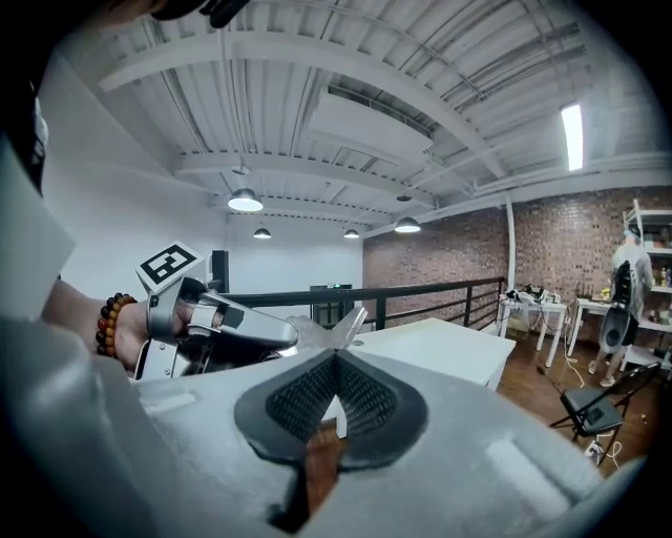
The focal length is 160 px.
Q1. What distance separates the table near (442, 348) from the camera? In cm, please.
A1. I'd estimate 66.0cm.

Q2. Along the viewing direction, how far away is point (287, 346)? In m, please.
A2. Looks like 0.141m.

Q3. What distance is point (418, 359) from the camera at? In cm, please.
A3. It's about 59.2cm away.

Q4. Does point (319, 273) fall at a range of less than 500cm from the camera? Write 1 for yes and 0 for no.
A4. 0

